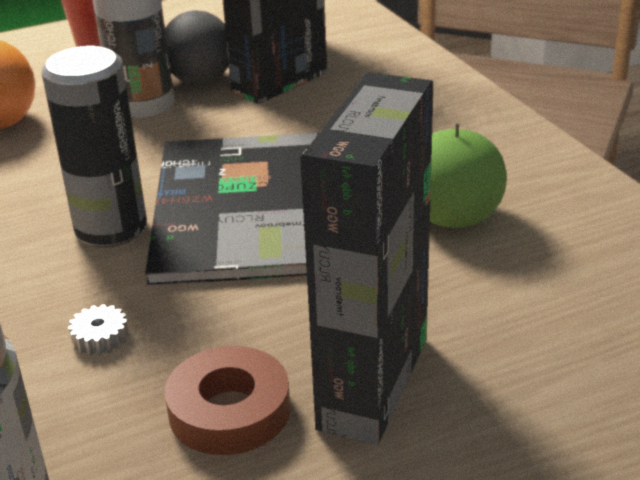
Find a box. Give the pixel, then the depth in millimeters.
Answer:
(368, 251), 496 millimeters

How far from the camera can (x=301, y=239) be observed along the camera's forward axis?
0.720 metres

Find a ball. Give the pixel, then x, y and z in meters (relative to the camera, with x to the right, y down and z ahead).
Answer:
(197,47), at (-0.108, -0.169, 0.910)

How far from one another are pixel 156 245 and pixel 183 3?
0.484 metres

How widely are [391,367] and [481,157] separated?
0.202 meters

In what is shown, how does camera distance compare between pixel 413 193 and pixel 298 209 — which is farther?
pixel 298 209

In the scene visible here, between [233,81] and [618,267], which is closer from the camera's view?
[618,267]

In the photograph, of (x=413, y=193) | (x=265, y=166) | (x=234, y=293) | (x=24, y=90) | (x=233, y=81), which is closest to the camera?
(x=413, y=193)

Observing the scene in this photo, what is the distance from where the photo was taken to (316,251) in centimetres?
50.8

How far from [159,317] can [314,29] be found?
1.206 ft

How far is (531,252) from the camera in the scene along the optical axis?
0.714 m

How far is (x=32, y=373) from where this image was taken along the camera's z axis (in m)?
0.628

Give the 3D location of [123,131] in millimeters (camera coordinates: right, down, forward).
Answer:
(-132, -73, 697)

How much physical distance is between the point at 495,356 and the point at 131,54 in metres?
0.427

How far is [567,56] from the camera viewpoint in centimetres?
293.2

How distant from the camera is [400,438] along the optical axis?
572mm

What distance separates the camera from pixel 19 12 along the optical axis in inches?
93.09

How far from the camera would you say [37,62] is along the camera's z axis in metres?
1.011

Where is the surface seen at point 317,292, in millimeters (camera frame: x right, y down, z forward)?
(-1, 26, 522)
